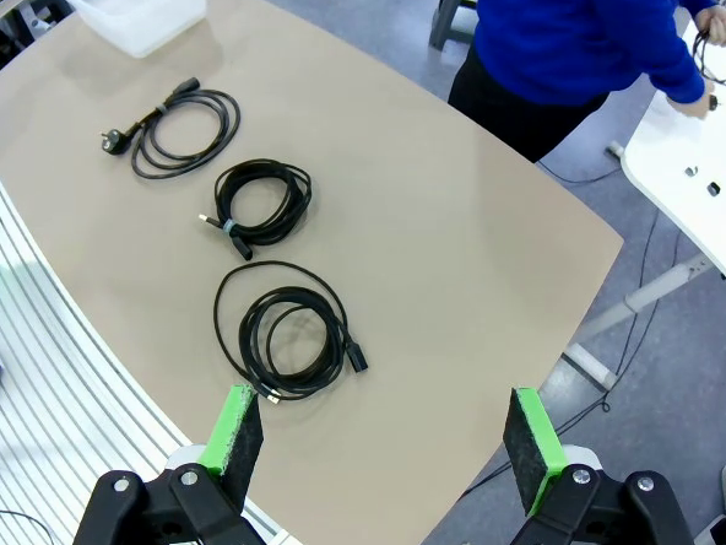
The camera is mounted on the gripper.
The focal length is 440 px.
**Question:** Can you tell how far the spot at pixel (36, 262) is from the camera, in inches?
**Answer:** The depth is 26.8 inches.

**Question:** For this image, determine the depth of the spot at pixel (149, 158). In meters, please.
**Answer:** The camera is 0.601 meters from the spot at pixel (149, 158).

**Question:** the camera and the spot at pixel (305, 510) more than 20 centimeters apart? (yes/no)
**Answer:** Yes

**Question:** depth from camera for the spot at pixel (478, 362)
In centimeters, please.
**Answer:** Around 51.8 centimeters.

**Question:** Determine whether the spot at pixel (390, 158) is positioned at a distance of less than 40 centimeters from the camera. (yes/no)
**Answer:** No

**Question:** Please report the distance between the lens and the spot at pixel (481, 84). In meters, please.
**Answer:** 0.776 meters, roughly.

